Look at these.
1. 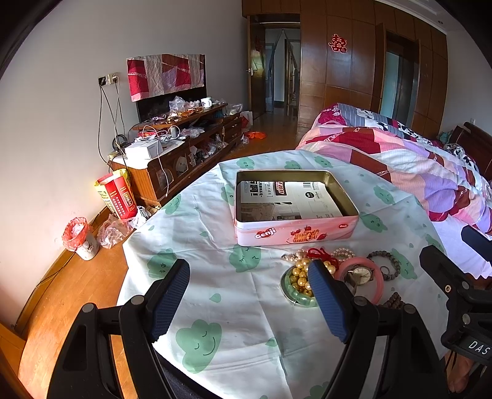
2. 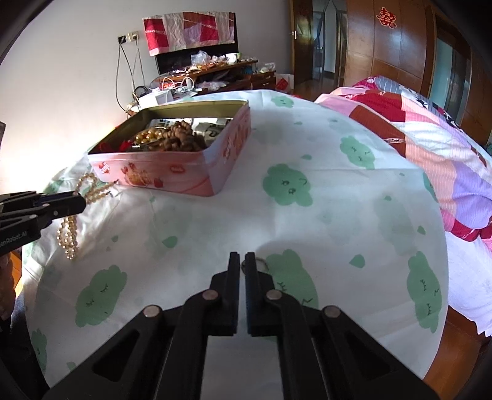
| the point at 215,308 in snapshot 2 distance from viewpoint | 7.4 cm |
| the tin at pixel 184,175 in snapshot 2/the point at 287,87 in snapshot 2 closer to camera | The tin at pixel 184,175 in snapshot 2 |
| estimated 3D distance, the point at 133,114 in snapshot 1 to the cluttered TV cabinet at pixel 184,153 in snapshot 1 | 56.7 cm |
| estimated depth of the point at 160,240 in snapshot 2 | 14.8 cm |
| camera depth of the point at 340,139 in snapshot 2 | 22.0 cm |
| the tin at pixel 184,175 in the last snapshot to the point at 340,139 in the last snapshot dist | 20.7 cm |
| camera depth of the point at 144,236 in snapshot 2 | 15.2 cm |
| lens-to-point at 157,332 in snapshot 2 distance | 5.7 cm |
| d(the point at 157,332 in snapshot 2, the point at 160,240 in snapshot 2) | 10.0 cm |
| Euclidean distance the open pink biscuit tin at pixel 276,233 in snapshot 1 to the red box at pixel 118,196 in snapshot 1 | 121.3 cm |
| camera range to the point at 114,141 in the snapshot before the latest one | 107.4 cm |
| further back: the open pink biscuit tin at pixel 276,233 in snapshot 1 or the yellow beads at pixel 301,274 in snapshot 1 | The open pink biscuit tin |
